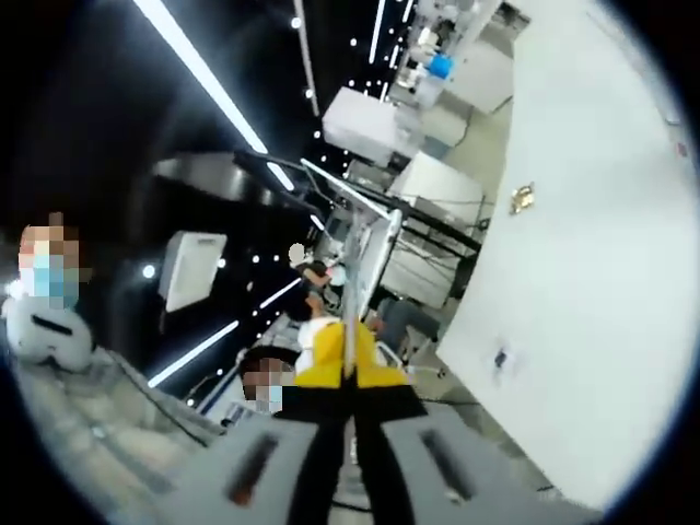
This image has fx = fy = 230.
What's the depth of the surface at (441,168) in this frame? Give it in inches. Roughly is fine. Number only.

68

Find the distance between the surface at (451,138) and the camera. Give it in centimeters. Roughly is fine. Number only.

286

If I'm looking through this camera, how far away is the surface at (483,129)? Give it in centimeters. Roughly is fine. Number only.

221

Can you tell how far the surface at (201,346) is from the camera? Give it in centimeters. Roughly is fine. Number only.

318

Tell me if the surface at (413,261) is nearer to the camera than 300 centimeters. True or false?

True

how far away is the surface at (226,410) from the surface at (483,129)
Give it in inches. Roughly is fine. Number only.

254

